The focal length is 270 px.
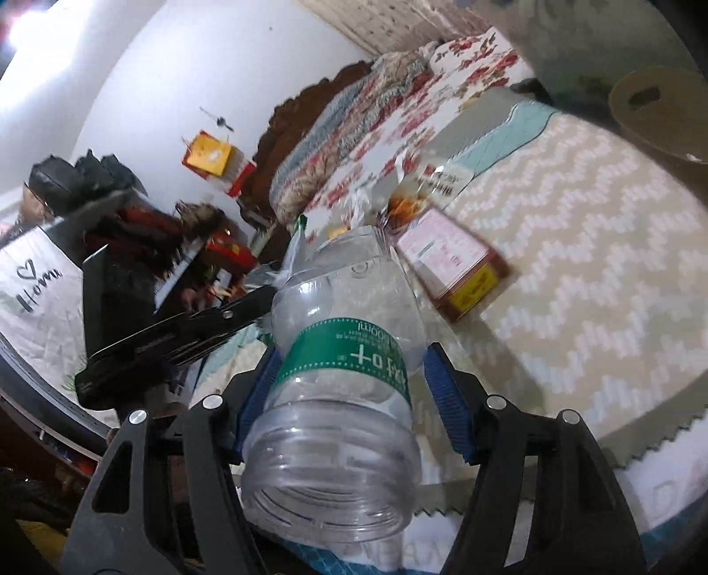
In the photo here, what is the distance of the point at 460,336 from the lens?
0.573 feet

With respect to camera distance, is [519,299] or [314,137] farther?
[314,137]

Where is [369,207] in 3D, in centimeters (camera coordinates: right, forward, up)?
(2.1, 33.7, 9.9)

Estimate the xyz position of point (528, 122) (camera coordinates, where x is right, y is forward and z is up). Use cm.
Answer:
(20.8, 23.2, 19.3)

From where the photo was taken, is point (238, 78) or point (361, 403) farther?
point (238, 78)

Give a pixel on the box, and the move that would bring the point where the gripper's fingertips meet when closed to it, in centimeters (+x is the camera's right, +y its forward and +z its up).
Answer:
(456, 266), offset (7.1, 5.2, 5.0)

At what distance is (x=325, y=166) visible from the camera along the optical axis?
54.88 inches

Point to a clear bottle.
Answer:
[345,354]

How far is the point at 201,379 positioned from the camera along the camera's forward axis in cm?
74.1

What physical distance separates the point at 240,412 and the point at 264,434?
1.2 cm

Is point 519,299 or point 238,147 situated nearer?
point 519,299

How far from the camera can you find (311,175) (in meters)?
1.422

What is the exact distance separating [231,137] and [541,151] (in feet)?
8.201

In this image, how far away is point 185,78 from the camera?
158.0cm

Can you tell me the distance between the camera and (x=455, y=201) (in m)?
0.270

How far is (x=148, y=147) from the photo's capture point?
1.795 m

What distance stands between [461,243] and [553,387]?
120 millimetres

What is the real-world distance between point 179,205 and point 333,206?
193.8 cm

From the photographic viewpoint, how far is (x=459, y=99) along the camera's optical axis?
0.612m
